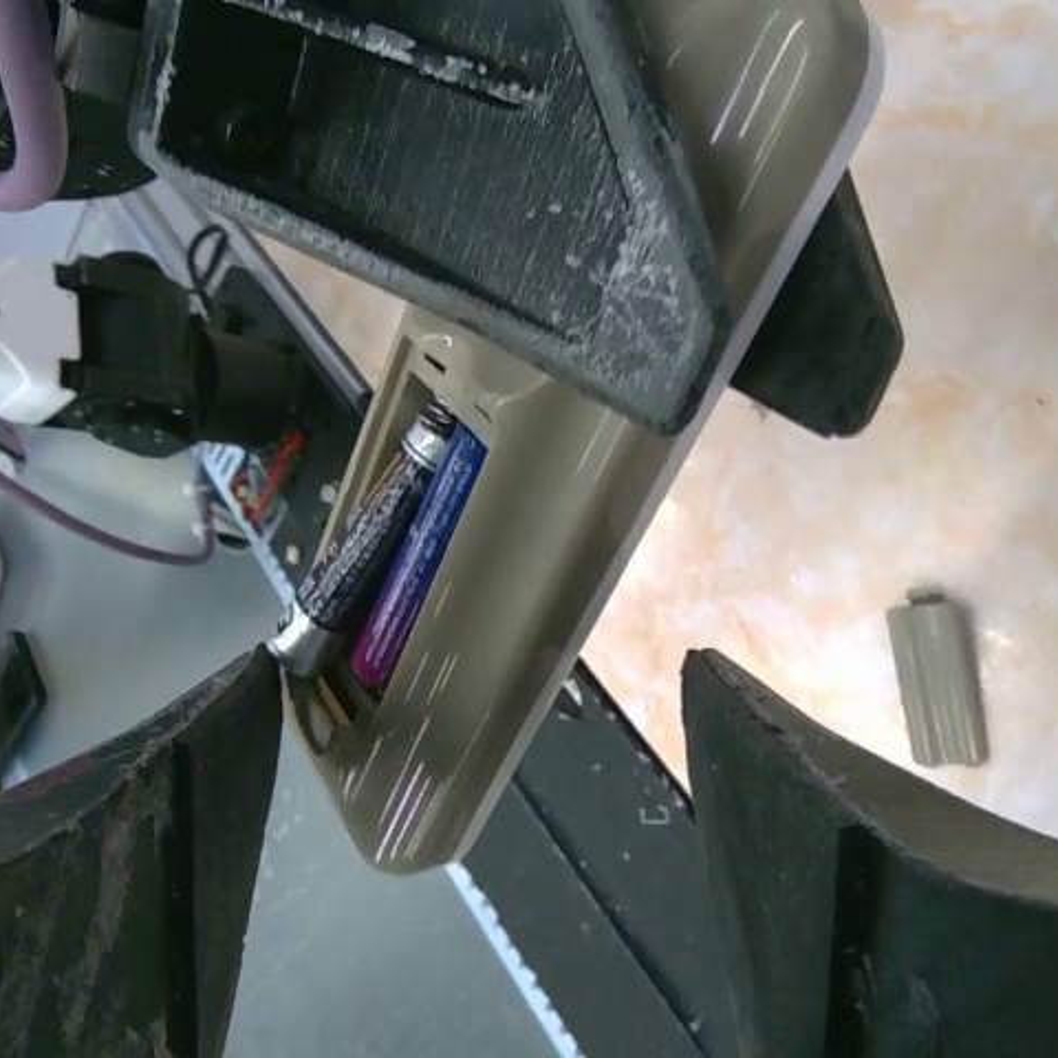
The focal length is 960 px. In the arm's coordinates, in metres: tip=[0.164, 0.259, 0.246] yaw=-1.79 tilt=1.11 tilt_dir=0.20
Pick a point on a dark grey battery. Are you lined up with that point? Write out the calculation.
Dark grey battery: at (333, 596)
Spot straight below the gripper: (482, 666)
Error right in the picture ≈ -0.009 m
Error up in the picture ≈ 0.010 m
Picture right, in the arm's axes = (cos(yaw), sin(yaw)) = (cos(-1.79), sin(-1.79)) = (-0.217, -0.976)
Picture up, in the arm's axes = (-sin(yaw), cos(yaw)) = (0.976, -0.217)
Move = error right × picture right + error up × picture up = -0.009 × (-0.217, -0.976) + 0.010 × (0.976, -0.217) = (0.012, 0.007) m
Target = tip + move = (0.164, 0.259) + (0.012, 0.007) = (0.176, 0.266) m
Length of the move = √(0.012² + 0.007²) = 0.014 m
Lined up (within 0.02 m)? 0.014 < 0.02, so yes
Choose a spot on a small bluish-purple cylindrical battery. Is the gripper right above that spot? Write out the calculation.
Small bluish-purple cylindrical battery: at (419, 560)
Spot straight below the gripper: (482, 666)
Error right in the picture ≈ 0.008 m, after correcting for the viewing angle (in raw pixels, the point is left of the landing spot)
Error up in the picture ≈ 0.014 m
Picture right, in the arm's axes = (cos(yaw), sin(yaw)) = (cos(-1.79), sin(-1.79)) = (-0.217, -0.976)
Picture up, in the arm's axes = (-sin(yaw), cos(yaw)) = (0.976, -0.217)
Move = error right × picture right + error up × picture up = 0.008 × (-0.217, -0.976) + 0.014 × (0.976, -0.217) = (0.012, -0.011) m
Target = tip + move = (0.164, 0.259) + (0.012, -0.011) = (0.176, 0.248) m
Length of the move = √(0.012² + (-0.011)²) = 0.016 m
Lined up (within 0.02 m)? 0.016 < 0.02, so yes
